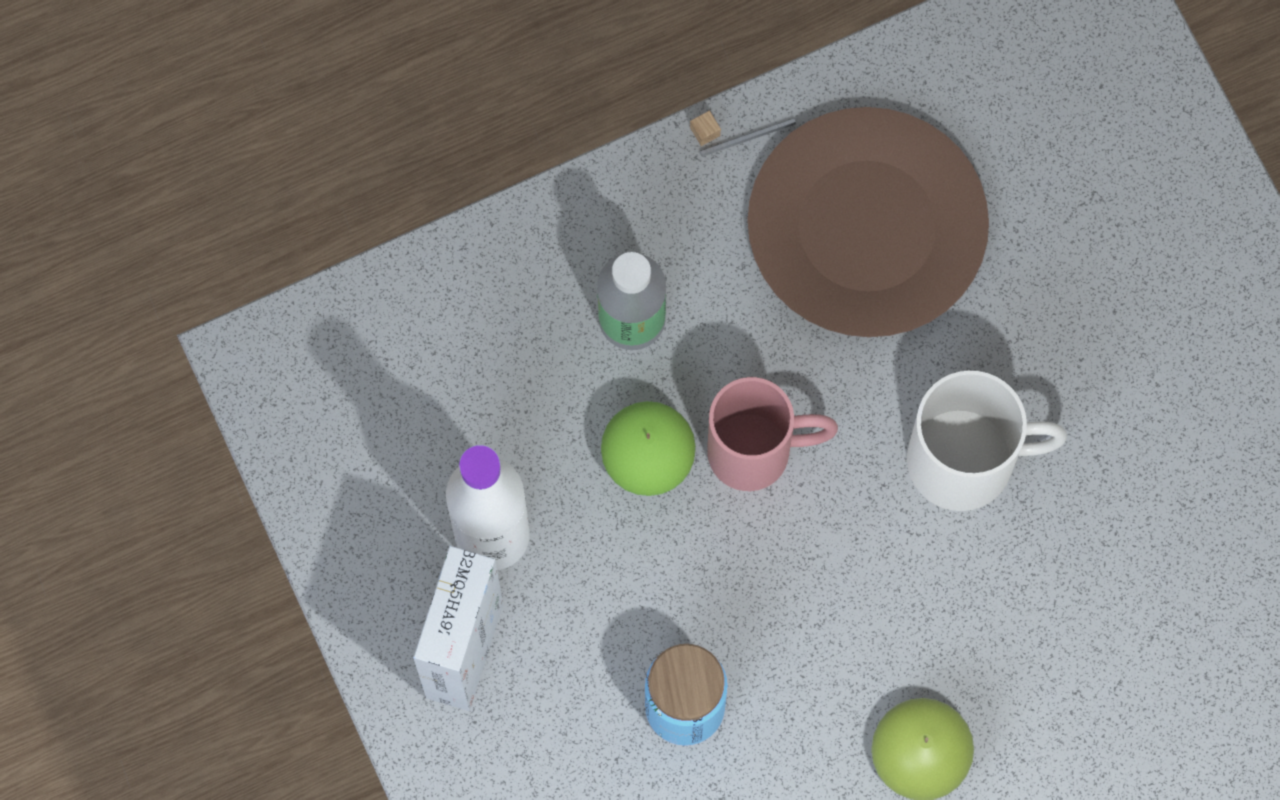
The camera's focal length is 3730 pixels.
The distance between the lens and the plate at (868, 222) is 306 cm.
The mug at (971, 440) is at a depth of 301 cm.
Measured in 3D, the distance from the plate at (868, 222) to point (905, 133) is 8 cm.
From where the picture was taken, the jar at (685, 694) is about 284 cm away.
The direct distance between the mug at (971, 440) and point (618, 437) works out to 29 cm.
